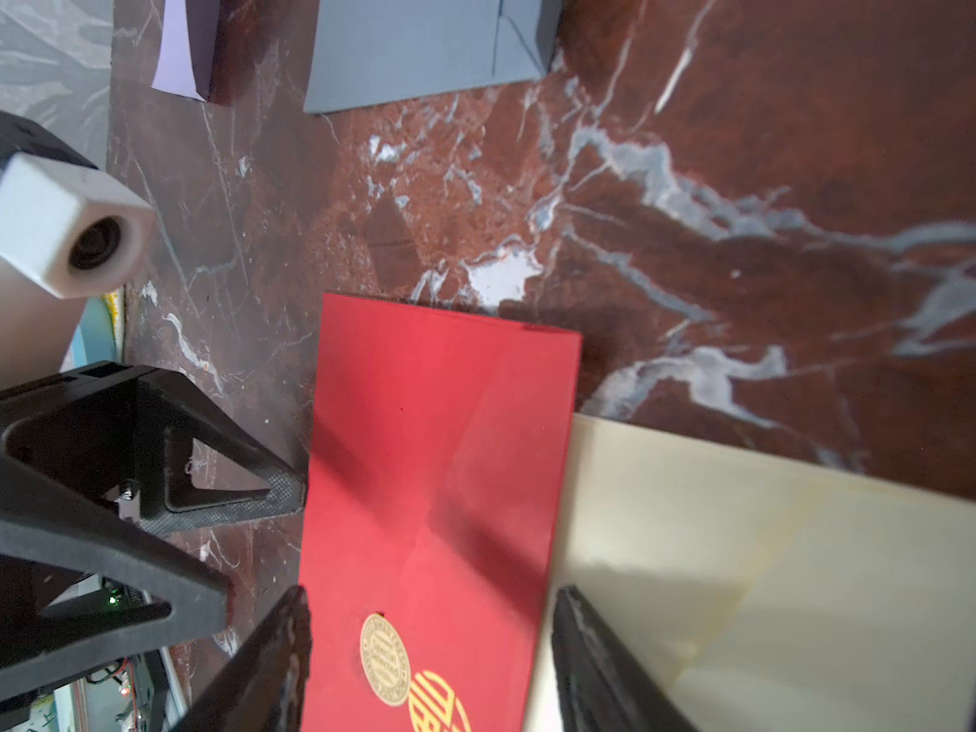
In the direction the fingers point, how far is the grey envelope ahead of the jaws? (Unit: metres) Estimated 0.099 m.
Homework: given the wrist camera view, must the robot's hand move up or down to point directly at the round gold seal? It has to go down to point at the round gold seal.
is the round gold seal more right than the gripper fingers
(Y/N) N
